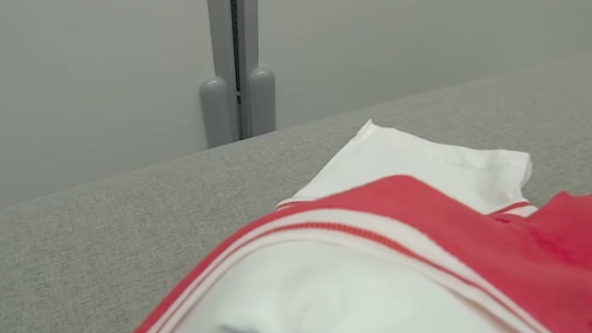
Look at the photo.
Any idea how far the point at (x=566, y=233) is from the garment at (x=380, y=321)? Roughly is fine.
19 cm
What's the as-the-crow-flies distance from the point at (x=131, y=183) to the point at (x=378, y=49)? Roughly is fine.
52 cm
Say the depth of the garment at (x=380, y=321). Roughly is fine.
8 cm
distance camera the point at (x=578, y=87)
Roughly is fine.
41 cm
Camera distance of the point at (x=131, y=183)? Roughly is fine.
31 cm
